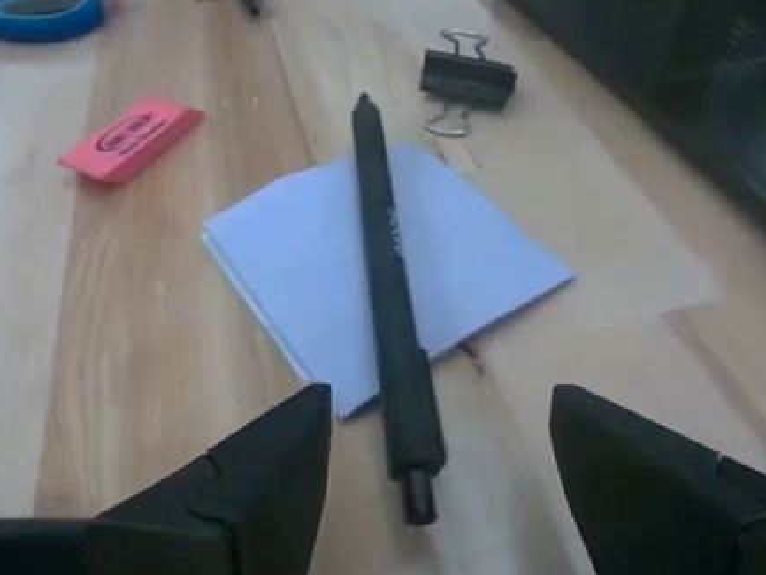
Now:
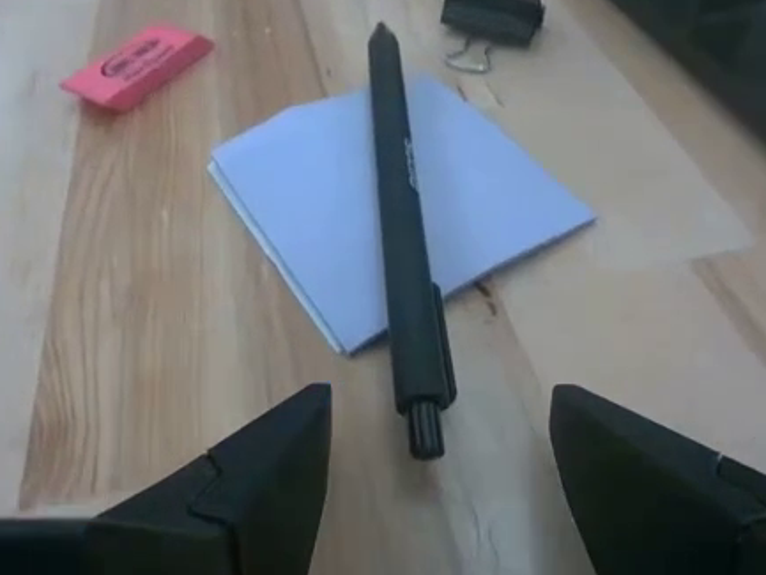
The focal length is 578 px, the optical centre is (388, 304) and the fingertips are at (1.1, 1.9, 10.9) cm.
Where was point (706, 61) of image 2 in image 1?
[669, 120]
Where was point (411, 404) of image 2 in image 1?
[404, 470]
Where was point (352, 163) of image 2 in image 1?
[340, 231]
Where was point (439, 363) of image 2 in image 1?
[429, 426]
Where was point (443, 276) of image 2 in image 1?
[430, 339]
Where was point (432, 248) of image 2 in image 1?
[418, 312]
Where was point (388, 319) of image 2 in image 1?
[379, 383]
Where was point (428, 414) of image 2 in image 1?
[421, 481]
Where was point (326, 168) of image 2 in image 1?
[315, 237]
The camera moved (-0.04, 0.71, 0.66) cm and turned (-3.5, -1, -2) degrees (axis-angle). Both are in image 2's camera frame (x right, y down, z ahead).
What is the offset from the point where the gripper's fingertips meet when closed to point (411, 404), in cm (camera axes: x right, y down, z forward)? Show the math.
Match in image 1: (404, 470)
Lens distortion: small
Corrected for the turn = (404, 470) rotated by (3.5, 1, 2) degrees = (409, 433)
Parallax in y = 433 - 404 = 29 px
Pixels from centre = 433 - 304 = 129 px
Depth = (focal length * move down - pixels from centre * move ahead) / parallax = (578 * 0.71 - 129 * 0.66) / 29 = (410.38 - 85.14) / 29 = 325.24 / 29 = 11.2 cm
Right of the camera = (x - centre x) * depth / focal length = (411 - 388) * 11.2 / 578 = 0.4 cm
Down from the camera = (y - centre y) * depth / focal length = (404 - 304) * 11.2 / 578 = 1.9 cm
Offset = (right, down, depth) - fingertips = (0.4, 1.9, 11.2) - (1.1, 1.9, 10.9) = (-0.7, 0.0, 0.3) cm
Would closing now pinch that exact spot? yes
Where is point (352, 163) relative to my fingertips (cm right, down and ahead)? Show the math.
Match in image 1: (340, 231)
Lens distortion: small
Corrected for the turn = (340, 231) rotated by (3.5, 1, 2) degrees = (353, 193)
Parallax in y = 193 - 163 = 30 px
Pixels from centre = 193 - 304 = -111 px
Depth = (focal length * move down - pixels from centre * move ahead) / parallax = (578 * 0.71 - (-111) * 0.66) / 30 = (410.38 - (-73.26)) / 30 = 483.64 / 30 = 16.1 cm
Right of the camera = (x - centre x) * depth / focal length = (352 - 388) * 16.1 / 578 = -1.0 cm
Down from the camera = (y - centre y) * depth / focal length = (163 - 304) * 16.1 / 578 = -3.9 cm
Offset = (right, down, depth) - fingertips = (-1.0, -3.9, 16.1) - (1.1, 1.9, 10.9) = (-2.1, -5.8, 5.2) cm
Would closing now pinch that exact spot? no
